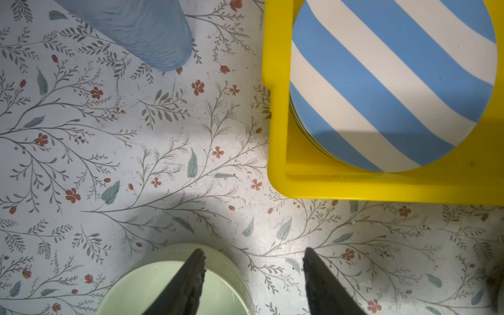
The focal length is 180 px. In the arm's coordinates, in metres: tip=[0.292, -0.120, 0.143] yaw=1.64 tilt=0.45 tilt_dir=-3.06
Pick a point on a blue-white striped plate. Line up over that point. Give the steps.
Blue-white striped plate: pixel (394, 63)
Where the gripper would land: (250, 198)
Gap right in the image ~ 0.144 m
Gap up in the image ~ 0.136 m
Image right, in the arm's axes = (cos(yaw), sin(yaw)) = (cos(1.64), sin(1.64)) = (-0.069, 0.998)
Image up, in the arm's axes = (-sin(yaw), cos(yaw)) = (-0.998, -0.069)
Move = gap right * image right + gap up * image up = 0.144 * (-0.069, 0.998) + 0.136 * (-0.998, -0.069) = (-0.146, 0.134) m
New position = tip + move = (0.292, -0.120) + (-0.146, 0.134) = (0.146, 0.014) m
Length of the move = sqrt((-0.146)**2 + 0.134**2) = 0.198 m
Lined up already (within 0.02 m)? 0.198 >= 0.02, so no
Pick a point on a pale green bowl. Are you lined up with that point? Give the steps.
Pale green bowl: pixel (226, 298)
Where the gripper would land: (250, 198)
Gap right in the image ~ -0.032 m
Gap up in the image ~ -0.123 m
Image right, in the arm's axes = (cos(yaw), sin(yaw)) = (cos(1.64), sin(1.64)) = (-0.069, 0.998)
Image up, in the arm's axes = (-sin(yaw), cos(yaw)) = (-0.998, -0.069)
Move = gap right * image right + gap up * image up = -0.032 * (-0.069, 0.998) + (-0.123) * (-0.998, -0.069) = (0.125, -0.023) m
New position = tip + move = (0.292, -0.120) + (0.125, -0.023) = (0.417, -0.143) m
Length of the move = sqrt(0.125**2 + (-0.023)**2) = 0.127 m
Lined up (within 0.02 m)? 0.127 >= 0.02, so no
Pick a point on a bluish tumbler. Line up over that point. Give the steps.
Bluish tumbler: pixel (146, 25)
Where the gripper would land: (250, 198)
Gap right in the image ~ -0.082 m
Gap up in the image ~ 0.148 m
Image right, in the arm's axes = (cos(yaw), sin(yaw)) = (cos(1.64), sin(1.64)) = (-0.069, 0.998)
Image up, in the arm's axes = (-sin(yaw), cos(yaw)) = (-0.998, -0.069)
Move = gap right * image right + gap up * image up = -0.082 * (-0.069, 0.998) + 0.148 * (-0.998, -0.069) = (-0.142, -0.092) m
New position = tip + move = (0.292, -0.120) + (-0.142, -0.092) = (0.150, -0.212) m
Length of the move = sqrt((-0.142)**2 + (-0.092)**2) = 0.169 m
Lined up already (within 0.02 m)? 0.169 >= 0.02, so no
